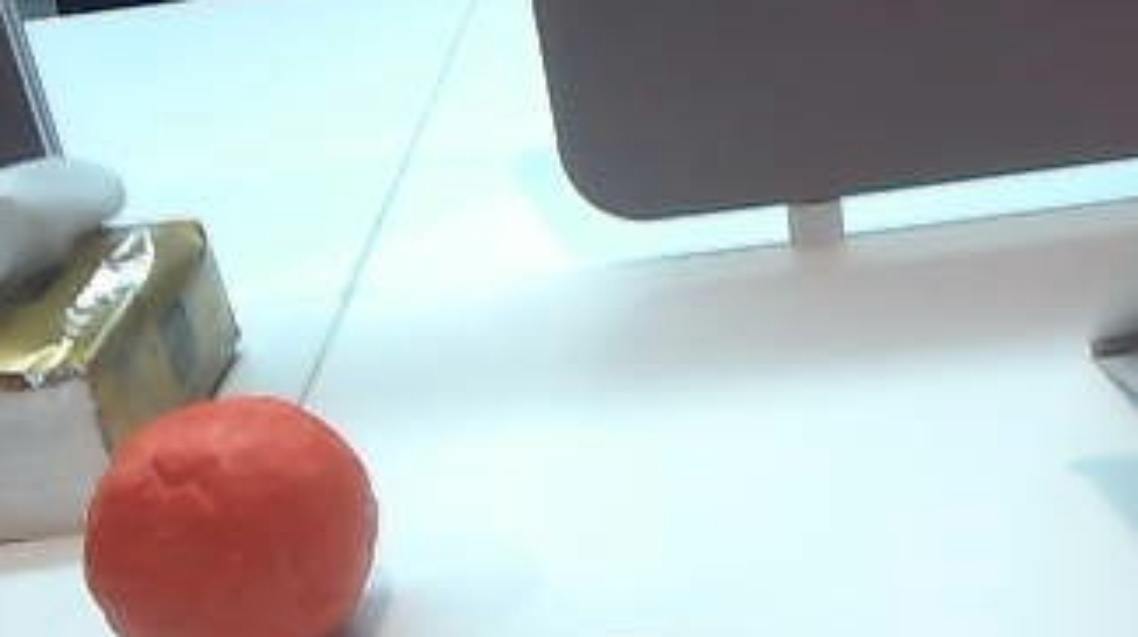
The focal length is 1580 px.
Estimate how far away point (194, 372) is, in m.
0.567
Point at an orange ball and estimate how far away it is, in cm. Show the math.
Location: (232, 519)
Endpoints: (89, 533), (376, 533)
Size in pixels = 376 − 89 = 287 px
Real size ≈ 6.9 cm
Distance = focal length × real size / size in pixels = 1580 × 6.9 / 287 = 38.0 cm
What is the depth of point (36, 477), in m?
0.499
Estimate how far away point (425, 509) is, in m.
0.498
